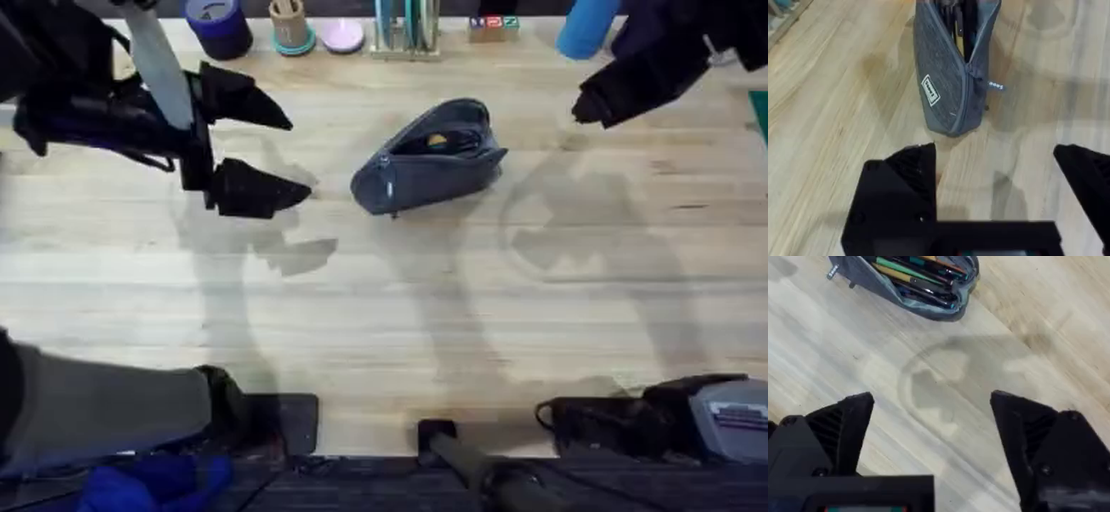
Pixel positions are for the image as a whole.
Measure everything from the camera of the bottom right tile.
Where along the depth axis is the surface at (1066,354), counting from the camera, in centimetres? 44.8 centimetres
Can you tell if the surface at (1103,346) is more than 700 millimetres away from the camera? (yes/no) no
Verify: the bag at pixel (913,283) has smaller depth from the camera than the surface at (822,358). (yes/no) yes
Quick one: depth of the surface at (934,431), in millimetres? 477 millimetres
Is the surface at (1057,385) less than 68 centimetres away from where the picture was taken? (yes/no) yes
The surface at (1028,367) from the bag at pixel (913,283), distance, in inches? 9.3 inches
